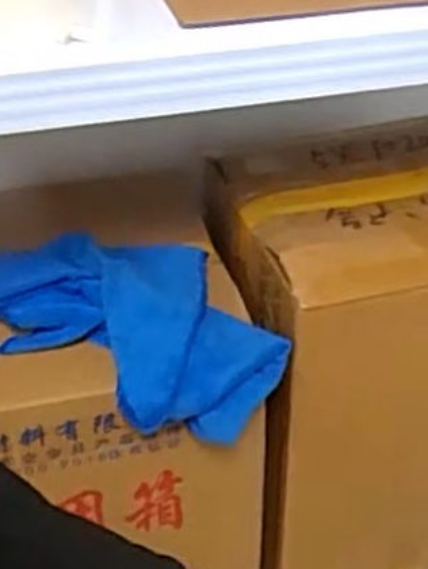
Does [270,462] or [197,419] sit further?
[270,462]

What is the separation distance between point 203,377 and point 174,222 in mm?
302

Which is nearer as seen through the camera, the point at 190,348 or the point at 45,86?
the point at 45,86

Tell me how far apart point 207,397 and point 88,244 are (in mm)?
227

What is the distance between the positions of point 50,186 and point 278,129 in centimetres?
30.4

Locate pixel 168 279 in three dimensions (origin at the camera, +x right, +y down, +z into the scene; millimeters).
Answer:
(-46, -5, 904)

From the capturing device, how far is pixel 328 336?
2.841 ft

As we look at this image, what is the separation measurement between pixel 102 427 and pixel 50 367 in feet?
0.250

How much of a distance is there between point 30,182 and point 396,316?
523 millimetres

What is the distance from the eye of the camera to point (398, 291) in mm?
849

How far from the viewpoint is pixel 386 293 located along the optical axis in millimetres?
848

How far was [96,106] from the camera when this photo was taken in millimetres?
656

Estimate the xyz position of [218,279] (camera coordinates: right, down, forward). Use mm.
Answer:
(5, -6, 1014)

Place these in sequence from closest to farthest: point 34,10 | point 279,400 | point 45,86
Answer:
point 45,86
point 34,10
point 279,400

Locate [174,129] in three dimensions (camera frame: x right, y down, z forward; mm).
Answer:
(-49, -192, 1086)

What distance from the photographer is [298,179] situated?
995 mm

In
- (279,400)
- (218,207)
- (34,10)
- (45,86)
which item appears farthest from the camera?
(218,207)

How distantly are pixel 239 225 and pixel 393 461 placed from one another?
1.076 ft

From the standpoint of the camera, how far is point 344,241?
0.897 meters

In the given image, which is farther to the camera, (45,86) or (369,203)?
(369,203)

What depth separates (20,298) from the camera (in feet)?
2.952

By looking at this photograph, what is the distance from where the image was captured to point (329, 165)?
1023 mm

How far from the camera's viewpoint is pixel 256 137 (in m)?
1.125
